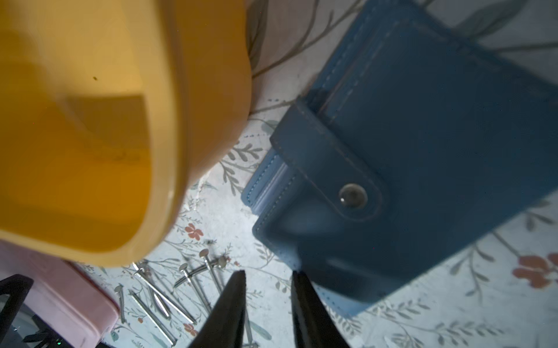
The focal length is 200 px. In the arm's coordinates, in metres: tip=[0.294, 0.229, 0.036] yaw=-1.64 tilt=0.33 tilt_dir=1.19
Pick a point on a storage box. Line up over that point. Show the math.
Storage box: at (91, 120)
Going straight down, the gripper lands at: (277, 267)
Offset right in the picture ≈ -0.134 m
Offset up in the picture ≈ 0.064 m
Picture right, in the arm's axes = (cos(yaw), sin(yaw)) = (cos(-1.64), sin(-1.64)) = (-0.069, -0.998)
Picture up, in the arm's axes = (-sin(yaw), cos(yaw)) = (0.998, -0.069)
Move = offset right × picture right + offset up × picture up = -0.134 × (-0.069, -0.998) + 0.064 × (0.998, -0.069) = (0.073, 0.129) m
Goal = tip + move = (0.294, 0.229) + (0.073, 0.129) = (0.367, 0.358) m
Length of the move = √(0.073² + 0.129²) = 0.148 m
Lined up before the move (within 0.02 m)? 0.148 ≥ 0.02, so no
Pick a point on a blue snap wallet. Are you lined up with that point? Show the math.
Blue snap wallet: at (423, 150)
Going straight down, the gripper lands at: (277, 267)
Offset right in the picture ≈ 0.050 m
Offset up in the picture ≈ 0.065 m
Picture right, in the arm's axes = (cos(yaw), sin(yaw)) = (cos(-1.64), sin(-1.64)) = (-0.069, -0.998)
Picture up, in the arm's axes = (-sin(yaw), cos(yaw)) = (0.998, -0.069)
Move = offset right × picture right + offset up × picture up = 0.050 × (-0.069, -0.998) + 0.065 × (0.998, -0.069) = (0.061, -0.054) m
Goal = tip + move = (0.294, 0.229) + (0.061, -0.054) = (0.355, 0.175) m
Length of the move = √(0.061² + (-0.054)²) = 0.081 m
Lined up (within 0.02 m)? 0.081 ≥ 0.02, so no
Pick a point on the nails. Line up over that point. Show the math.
Nails: at (166, 298)
Going straight down, the gripper lands at: (277, 267)
Offset right in the picture ≈ -0.111 m
Offset up in the picture ≈ -0.087 m
Picture right, in the arm's axes = (cos(yaw), sin(yaw)) = (cos(-1.64), sin(-1.64)) = (-0.069, -0.998)
Picture up, in the arm's axes = (-sin(yaw), cos(yaw)) = (0.998, -0.069)
Move = offset right × picture right + offset up × picture up = -0.111 × (-0.069, -0.998) + (-0.087) × (0.998, -0.069) = (-0.079, 0.117) m
Goal = tip + move = (0.294, 0.229) + (-0.079, 0.117) = (0.215, 0.346) m
Length of the move = √((-0.079)² + 0.117²) = 0.141 m
Lined up before the move (within 0.02 m)? 0.141 ≥ 0.02, so no
